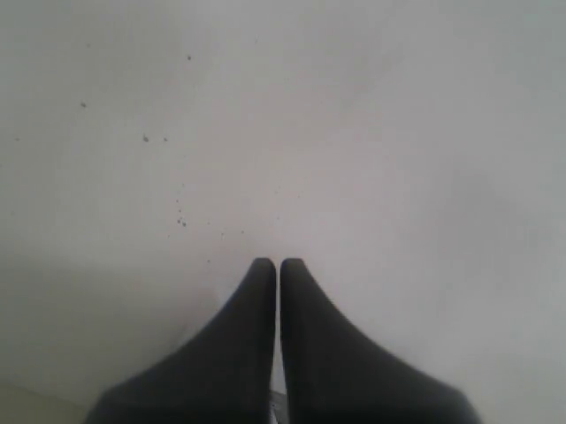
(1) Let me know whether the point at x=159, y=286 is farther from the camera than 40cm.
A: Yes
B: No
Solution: A
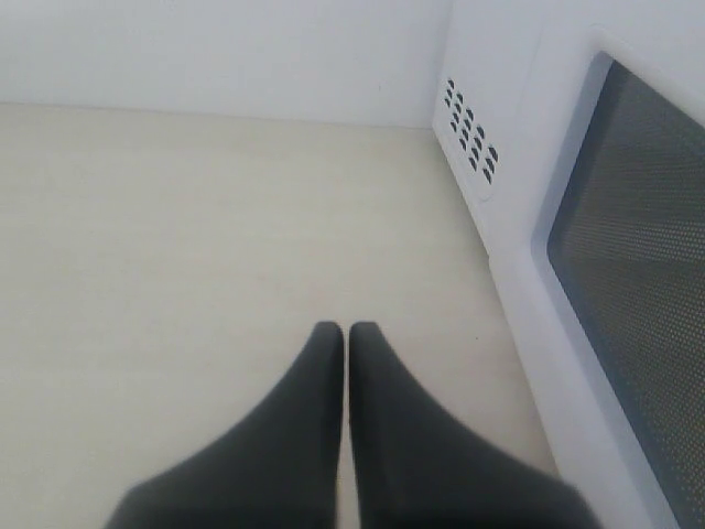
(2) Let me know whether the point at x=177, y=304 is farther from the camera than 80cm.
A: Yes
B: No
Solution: B
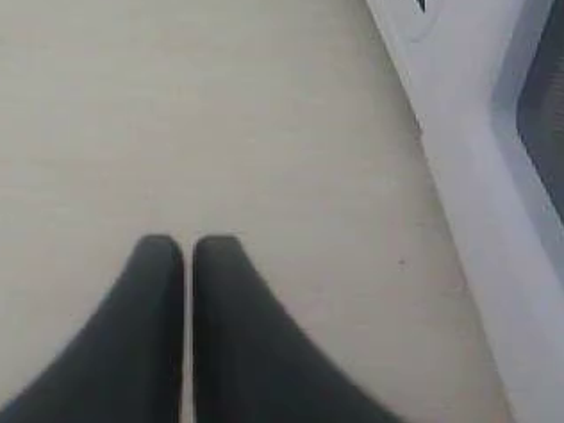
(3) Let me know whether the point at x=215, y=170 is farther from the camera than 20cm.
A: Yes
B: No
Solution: A
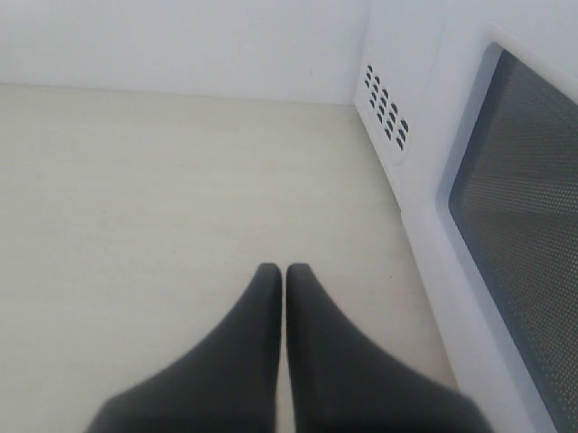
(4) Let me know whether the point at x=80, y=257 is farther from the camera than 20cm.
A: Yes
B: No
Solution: A
